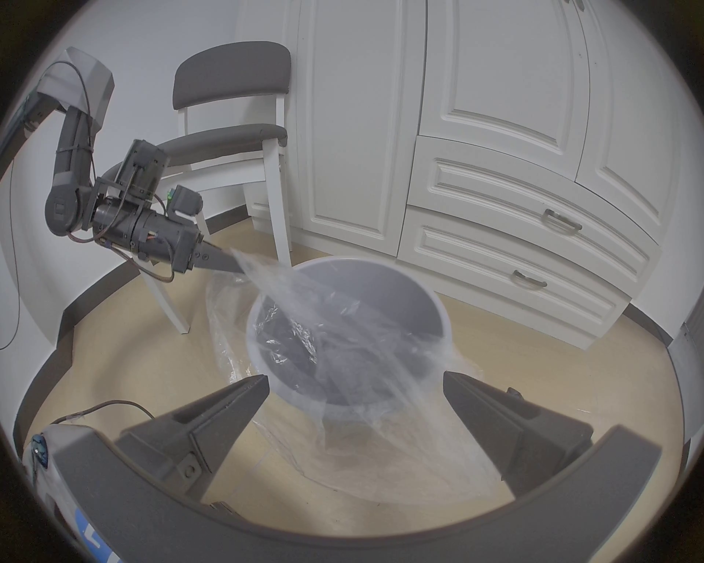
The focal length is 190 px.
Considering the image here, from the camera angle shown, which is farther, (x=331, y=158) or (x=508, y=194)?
(x=331, y=158)

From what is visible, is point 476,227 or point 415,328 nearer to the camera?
point 415,328

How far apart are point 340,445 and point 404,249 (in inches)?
20.73

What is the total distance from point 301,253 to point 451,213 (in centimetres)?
56.9

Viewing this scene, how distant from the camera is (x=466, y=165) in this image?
1.173 ft

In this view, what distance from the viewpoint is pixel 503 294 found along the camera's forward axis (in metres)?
0.47

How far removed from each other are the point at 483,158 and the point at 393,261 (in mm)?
397

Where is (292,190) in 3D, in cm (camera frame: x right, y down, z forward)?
(-22.6, -35.1, 66.8)

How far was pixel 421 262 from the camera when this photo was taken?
22.40 inches

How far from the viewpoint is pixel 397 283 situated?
28.1cm

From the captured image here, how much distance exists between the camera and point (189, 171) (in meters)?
0.23

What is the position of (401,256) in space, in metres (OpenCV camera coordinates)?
(0.157, -0.081, 0.595)

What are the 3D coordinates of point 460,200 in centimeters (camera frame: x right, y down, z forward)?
(26.6, -20.0, 40.8)

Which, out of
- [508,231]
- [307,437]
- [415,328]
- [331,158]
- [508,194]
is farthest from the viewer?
[331,158]

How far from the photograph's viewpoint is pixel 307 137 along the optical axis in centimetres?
51.7

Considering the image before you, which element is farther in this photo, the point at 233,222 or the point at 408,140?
the point at 233,222

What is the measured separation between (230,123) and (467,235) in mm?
1051

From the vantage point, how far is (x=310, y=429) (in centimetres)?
29.2

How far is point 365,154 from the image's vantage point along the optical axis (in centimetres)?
47.2

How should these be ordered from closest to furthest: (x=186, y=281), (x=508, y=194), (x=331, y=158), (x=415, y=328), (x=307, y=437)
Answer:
(x=415, y=328)
(x=307, y=437)
(x=508, y=194)
(x=331, y=158)
(x=186, y=281)

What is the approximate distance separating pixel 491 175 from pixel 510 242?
0.573ft

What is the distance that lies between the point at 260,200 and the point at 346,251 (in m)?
0.49

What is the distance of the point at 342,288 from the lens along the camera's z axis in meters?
0.31
